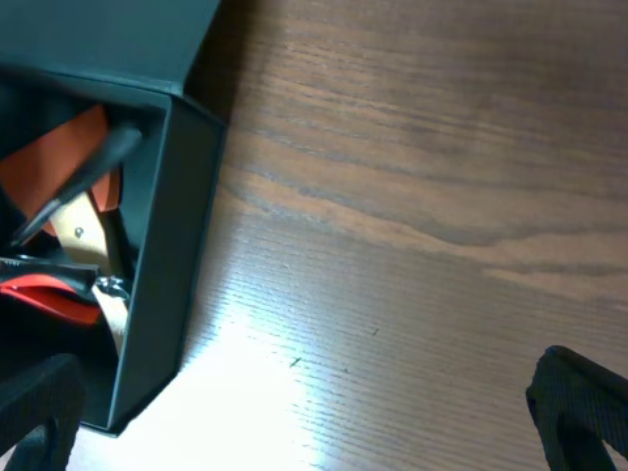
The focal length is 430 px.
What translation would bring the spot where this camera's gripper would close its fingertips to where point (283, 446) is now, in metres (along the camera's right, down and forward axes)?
(-0.014, 0.112, 0.199)

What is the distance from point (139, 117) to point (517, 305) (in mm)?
276

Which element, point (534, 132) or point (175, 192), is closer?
point (175, 192)

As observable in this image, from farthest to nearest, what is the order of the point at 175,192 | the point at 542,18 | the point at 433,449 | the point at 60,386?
the point at 433,449 > the point at 542,18 > the point at 175,192 > the point at 60,386

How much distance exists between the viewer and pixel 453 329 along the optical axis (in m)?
0.277

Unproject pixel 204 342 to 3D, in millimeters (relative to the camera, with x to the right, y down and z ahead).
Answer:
(-77, 75, 293)

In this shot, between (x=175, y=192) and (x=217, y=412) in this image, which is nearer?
(x=175, y=192)

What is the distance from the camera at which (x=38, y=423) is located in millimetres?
73

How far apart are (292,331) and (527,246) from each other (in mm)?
157

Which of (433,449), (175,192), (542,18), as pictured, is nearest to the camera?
(175,192)

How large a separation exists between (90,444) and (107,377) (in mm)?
76

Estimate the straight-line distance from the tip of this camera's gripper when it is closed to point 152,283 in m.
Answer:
0.159

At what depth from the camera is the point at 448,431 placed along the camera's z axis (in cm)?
28.2

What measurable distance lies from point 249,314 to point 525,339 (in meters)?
0.176

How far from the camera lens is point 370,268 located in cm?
27.9

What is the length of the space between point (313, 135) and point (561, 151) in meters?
0.149

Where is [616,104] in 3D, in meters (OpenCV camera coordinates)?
(0.176, -0.077, 0.259)

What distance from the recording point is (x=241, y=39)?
0.276 metres

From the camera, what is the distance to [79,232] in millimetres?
276

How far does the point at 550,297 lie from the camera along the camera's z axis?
0.887 feet

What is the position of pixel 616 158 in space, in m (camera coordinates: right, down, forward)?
(0.177, -0.045, 0.261)

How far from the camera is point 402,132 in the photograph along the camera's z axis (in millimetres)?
271

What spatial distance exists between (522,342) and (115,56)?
0.287 m

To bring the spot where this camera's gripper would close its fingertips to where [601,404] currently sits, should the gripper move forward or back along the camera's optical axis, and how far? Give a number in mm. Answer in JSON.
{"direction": "back", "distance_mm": 20}

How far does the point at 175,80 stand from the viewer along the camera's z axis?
20.3cm

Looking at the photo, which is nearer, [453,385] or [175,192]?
[175,192]

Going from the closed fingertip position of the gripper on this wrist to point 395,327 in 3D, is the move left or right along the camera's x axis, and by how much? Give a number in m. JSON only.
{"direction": "right", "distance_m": 0.060}
